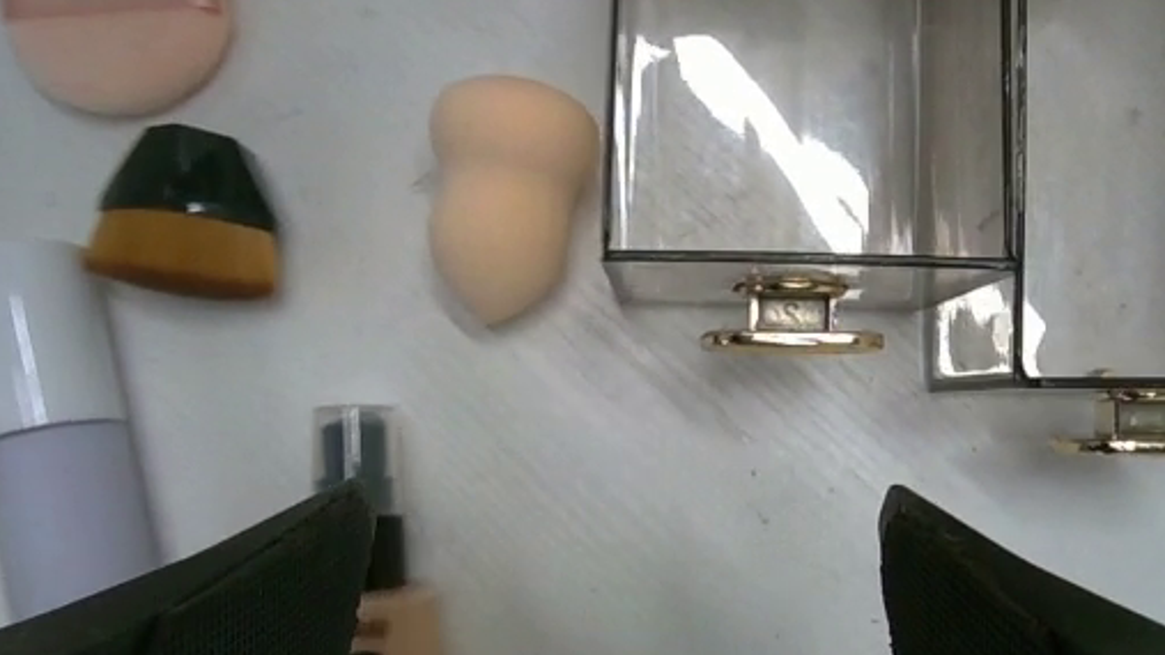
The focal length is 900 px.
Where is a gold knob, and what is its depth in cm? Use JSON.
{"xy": [1136, 421], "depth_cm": 19.1}
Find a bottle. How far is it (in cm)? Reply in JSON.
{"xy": [58, 460], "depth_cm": 20.6}
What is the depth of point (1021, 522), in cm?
23.1
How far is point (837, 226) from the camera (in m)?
0.235
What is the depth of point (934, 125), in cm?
23.6
